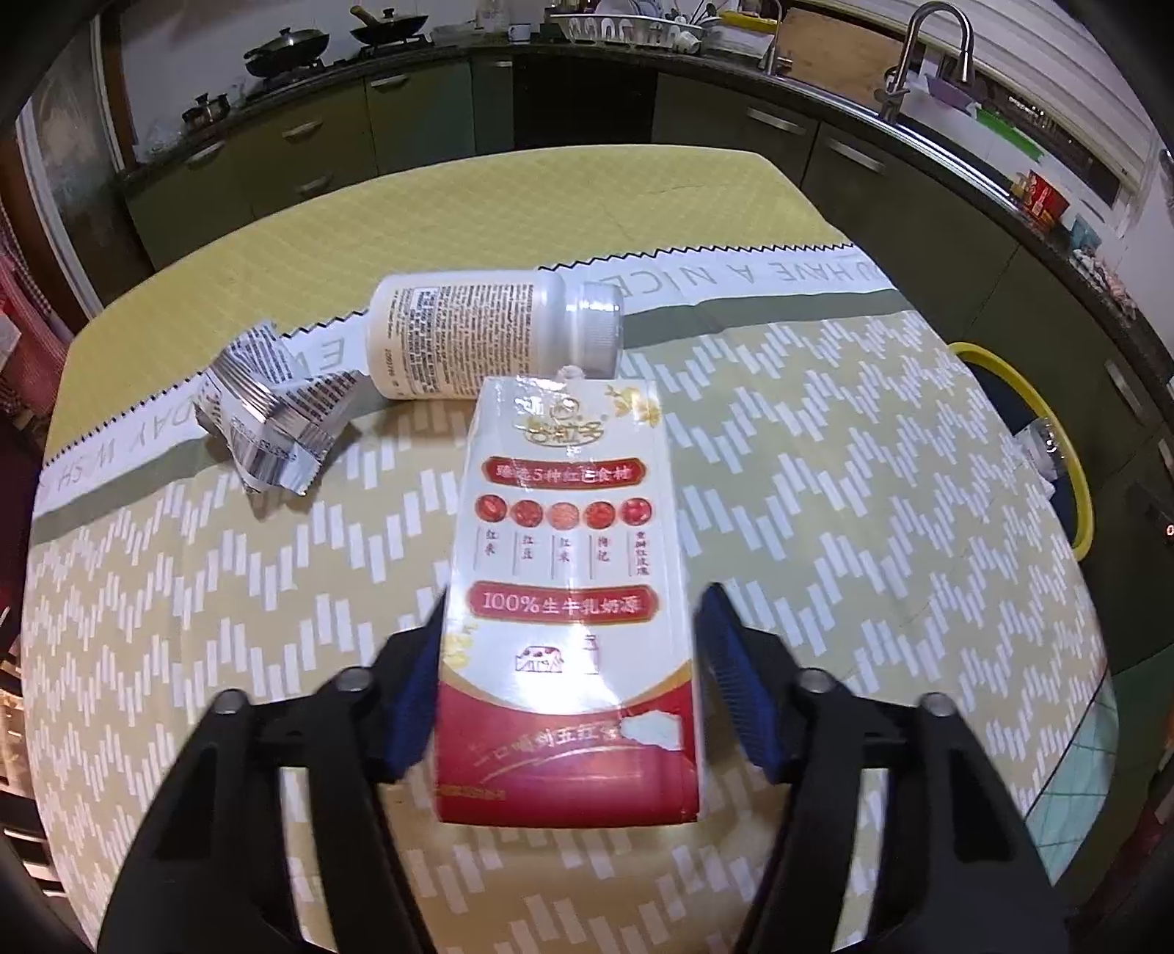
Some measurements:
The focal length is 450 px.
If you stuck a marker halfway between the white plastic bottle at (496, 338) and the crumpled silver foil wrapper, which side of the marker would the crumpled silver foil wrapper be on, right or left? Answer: left
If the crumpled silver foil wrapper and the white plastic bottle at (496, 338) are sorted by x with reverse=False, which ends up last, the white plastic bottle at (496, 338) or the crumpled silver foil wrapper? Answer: the white plastic bottle
